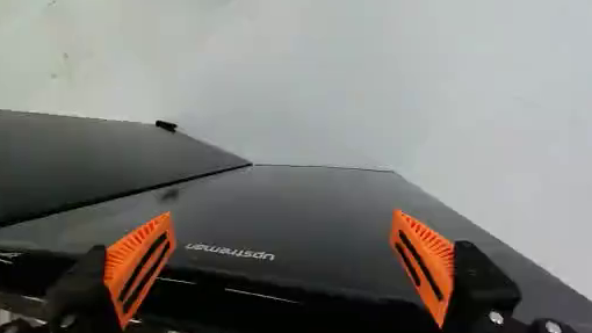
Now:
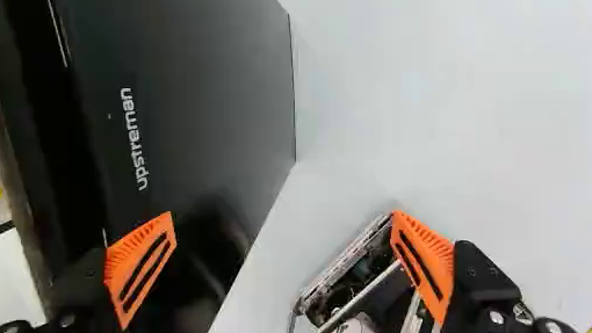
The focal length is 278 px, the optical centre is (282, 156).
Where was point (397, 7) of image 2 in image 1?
[350, 147]
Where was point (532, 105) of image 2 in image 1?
[500, 211]
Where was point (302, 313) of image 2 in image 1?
out of view
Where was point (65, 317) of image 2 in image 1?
on the gripper
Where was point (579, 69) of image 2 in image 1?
[533, 172]
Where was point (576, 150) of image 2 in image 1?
[561, 247]
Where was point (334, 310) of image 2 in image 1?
out of view
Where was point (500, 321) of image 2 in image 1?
on the gripper
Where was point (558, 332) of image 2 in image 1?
on the gripper
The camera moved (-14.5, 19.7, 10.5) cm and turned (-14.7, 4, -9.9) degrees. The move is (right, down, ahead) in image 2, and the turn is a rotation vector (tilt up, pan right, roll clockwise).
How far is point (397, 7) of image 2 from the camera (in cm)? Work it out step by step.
Match in image 1: (350, 147)
Lens distortion: small
Corrected for the turn = (350, 147) rotated by (14.7, -4, 9.9) degrees = (339, 85)
Shift in y = 85 - 7 = 78 px
Pixels from centre = 85 - 156 = -71 px
Depth = (focal length · move down - pixels from centre · move ahead) / shift = (278 · 19.7 - (-71) · 10.5) / 78 = (5476.6 - (-745.5)) / 78 = 6222.1 / 78 = 79.8 cm
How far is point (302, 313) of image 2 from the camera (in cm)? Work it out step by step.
Match in image 1: out of view, so can't triangulate
Depth ≈ 101.8 cm
